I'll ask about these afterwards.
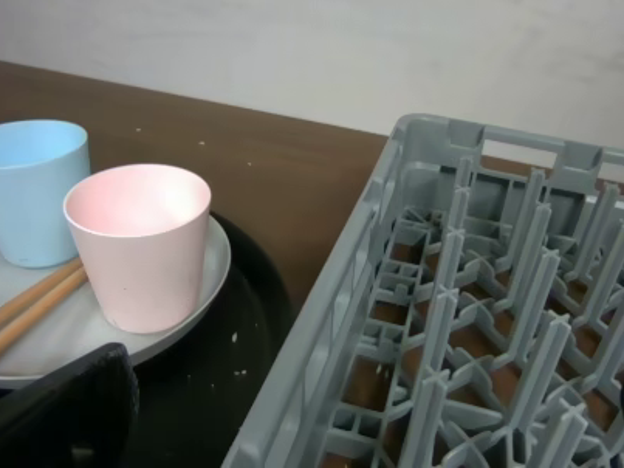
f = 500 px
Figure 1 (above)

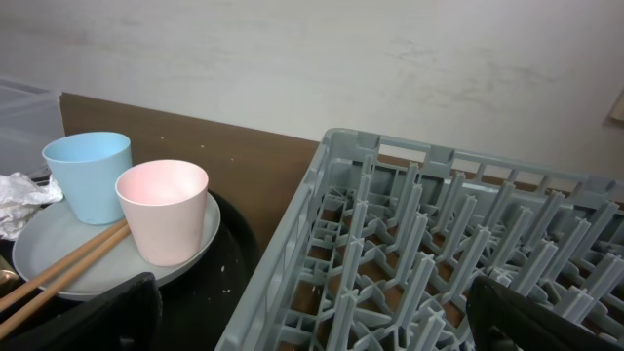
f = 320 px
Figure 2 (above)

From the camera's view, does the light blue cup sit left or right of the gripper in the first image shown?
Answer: left
